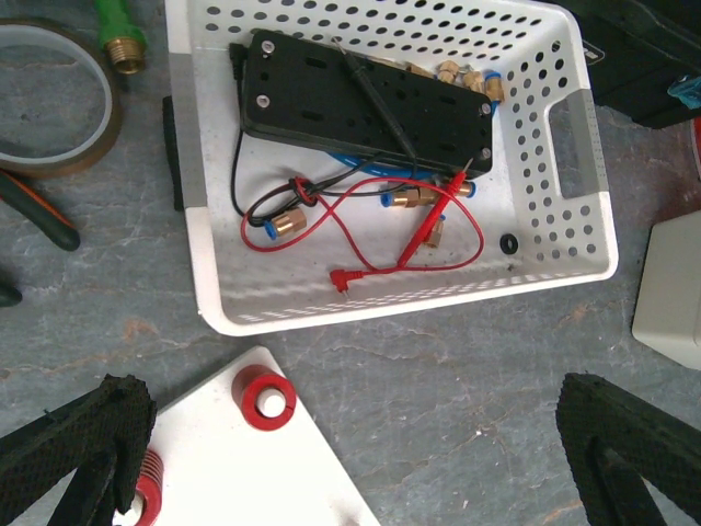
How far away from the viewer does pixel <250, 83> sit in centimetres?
28.3 cm, roughly.
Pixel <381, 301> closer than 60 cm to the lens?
yes
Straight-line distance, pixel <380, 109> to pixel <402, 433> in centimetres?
About 24.1 cm.
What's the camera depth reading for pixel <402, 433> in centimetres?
It's about 33.6 cm away.
